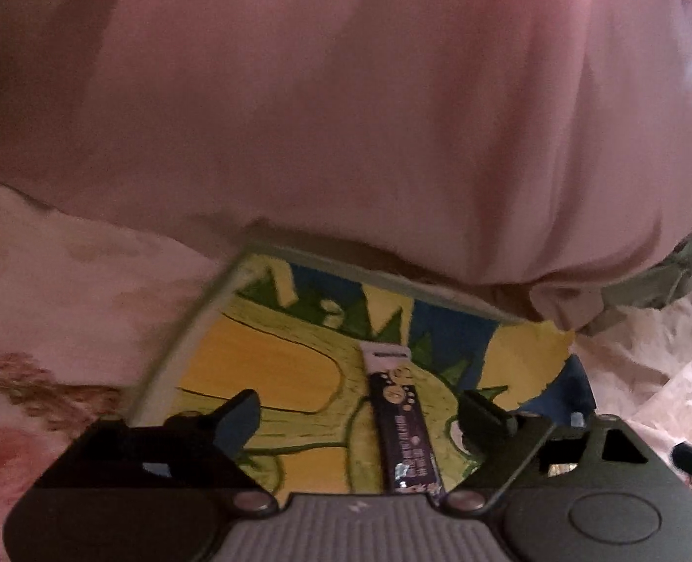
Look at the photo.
(1) Who's farther from the camera here, the spot at pixel [279, 161] or the spot at pixel [147, 309]?
Solution: spot at pixel [279, 161]
(2) Checking: how far is the spot at pixel [142, 74] from my camera right now, in centimetres? Digits only.
Solution: 38.2
(3) Looking at this photo, what's the depth of the spot at pixel [477, 326], in centimetres? Digits only.
Solution: 36.4
(4) How far are the spot at pixel [142, 74] and the spot at pixel [432, 176] from each other, in centimetres? Digits only.
Solution: 41.5
(5) How far is the spot at pixel [279, 161] located from the spot at pixel [582, 201], in centimetres? Digits only.
Solution: 38.0
(6) How far does the camera sit from the spot at pixel [432, 176], in centimetres? Digits only.
Solution: 42.3
(7) which of the spot at pixel [228, 151] and the spot at pixel [582, 201] does the camera see from farther away
Solution: spot at pixel [228, 151]
